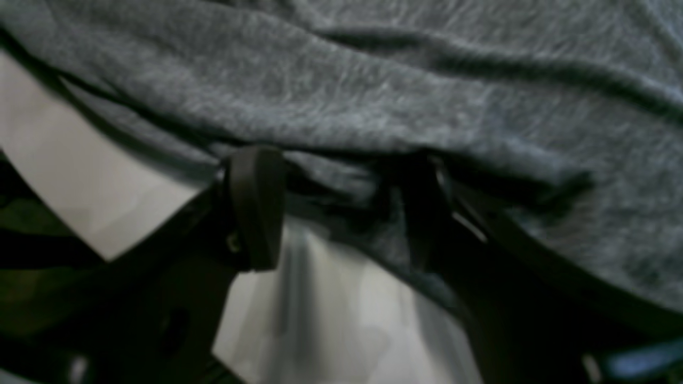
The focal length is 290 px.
distance from point (65, 72) to the t-shirt at (373, 96) in cm?
Answer:
14.8 cm
Is point (65, 72) further away from the camera than the t-shirt at (373, 96)?
Answer:
Yep
Guess how far point (560, 192) is from the lens. Give it in cm.
Answer:
10.5 cm
distance from point (321, 319) to point (421, 326) in cm?
Answer:
4.0 cm
Work out how far point (421, 326) is from the camera's viewpoint. Give it in cm.
Answer:
11.1 cm
Point (260, 290) and point (177, 367): which is further from the camera?
Answer:
Point (260, 290)
I'm wondering how far point (560, 192) is from point (177, 367). Give it in cm.
Answer:
12.9 cm
